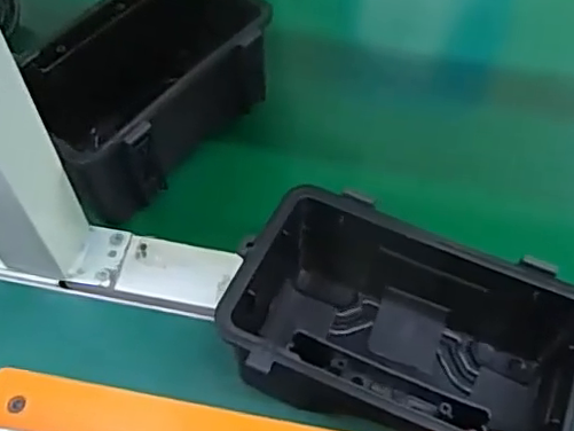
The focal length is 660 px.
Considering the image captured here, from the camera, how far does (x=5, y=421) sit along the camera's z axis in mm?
300

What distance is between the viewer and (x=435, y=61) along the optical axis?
5.231 feet

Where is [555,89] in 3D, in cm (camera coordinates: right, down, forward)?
(65.3, -30.5, 155.0)

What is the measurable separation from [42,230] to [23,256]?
0.105ft

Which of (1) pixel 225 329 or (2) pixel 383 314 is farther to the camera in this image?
(2) pixel 383 314

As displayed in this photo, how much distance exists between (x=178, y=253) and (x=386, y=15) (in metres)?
1.24

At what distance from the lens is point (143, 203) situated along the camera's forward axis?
0.45 metres

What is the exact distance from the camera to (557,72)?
1.53m

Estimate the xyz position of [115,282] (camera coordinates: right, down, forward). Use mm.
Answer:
(-106, 42, 422)

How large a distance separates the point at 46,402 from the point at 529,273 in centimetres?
24.3

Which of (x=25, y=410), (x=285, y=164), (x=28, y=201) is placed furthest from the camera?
(x=285, y=164)

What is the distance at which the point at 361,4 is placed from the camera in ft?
5.05

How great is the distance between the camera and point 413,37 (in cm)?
153.9

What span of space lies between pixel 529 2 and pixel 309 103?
735 millimetres

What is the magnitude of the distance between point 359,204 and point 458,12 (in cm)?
127.7

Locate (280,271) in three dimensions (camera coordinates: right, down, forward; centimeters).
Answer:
(-0.3, 3.1, 37.2)

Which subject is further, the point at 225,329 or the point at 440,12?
the point at 440,12

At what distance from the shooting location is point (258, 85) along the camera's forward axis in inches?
18.45

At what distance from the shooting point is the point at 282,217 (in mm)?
350

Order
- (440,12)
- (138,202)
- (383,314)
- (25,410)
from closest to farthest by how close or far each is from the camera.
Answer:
(25,410)
(383,314)
(138,202)
(440,12)

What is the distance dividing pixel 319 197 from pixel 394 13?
1271 mm

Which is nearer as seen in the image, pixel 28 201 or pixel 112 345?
pixel 28 201

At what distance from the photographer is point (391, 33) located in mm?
1550
